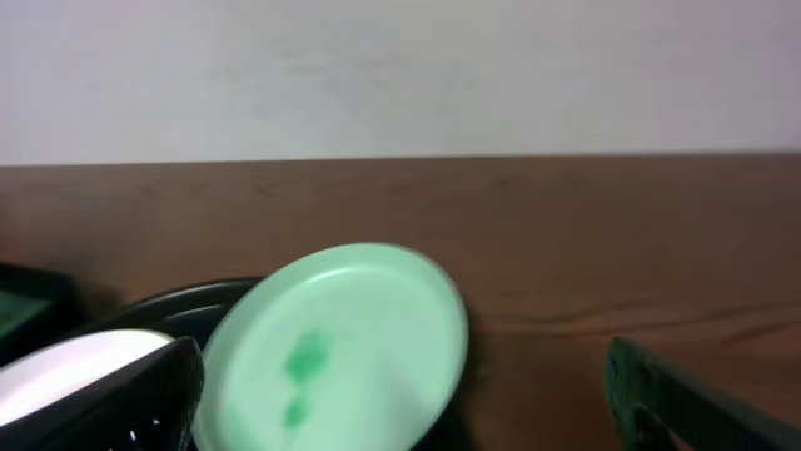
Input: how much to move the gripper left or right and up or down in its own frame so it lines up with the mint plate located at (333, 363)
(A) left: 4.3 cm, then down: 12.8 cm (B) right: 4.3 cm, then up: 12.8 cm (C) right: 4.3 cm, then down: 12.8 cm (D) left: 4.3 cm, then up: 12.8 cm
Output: (A)
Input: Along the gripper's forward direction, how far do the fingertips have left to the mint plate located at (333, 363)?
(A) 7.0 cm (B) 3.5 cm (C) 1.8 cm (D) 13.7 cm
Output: (D)
